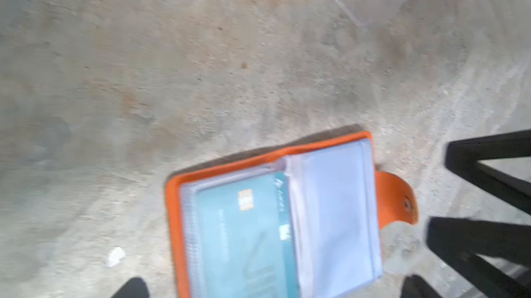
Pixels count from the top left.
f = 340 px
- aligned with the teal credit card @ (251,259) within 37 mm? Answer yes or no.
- no
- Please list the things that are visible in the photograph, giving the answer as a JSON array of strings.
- ["orange wallet-like holder", "teal card", "pale lavender panel", "black gripper fingers", "grey floor"]
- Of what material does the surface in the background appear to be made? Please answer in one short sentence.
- The surface appears to be made of concrete.
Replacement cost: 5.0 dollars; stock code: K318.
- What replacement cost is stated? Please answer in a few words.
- 5.0 dollars
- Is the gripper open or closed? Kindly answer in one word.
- Open
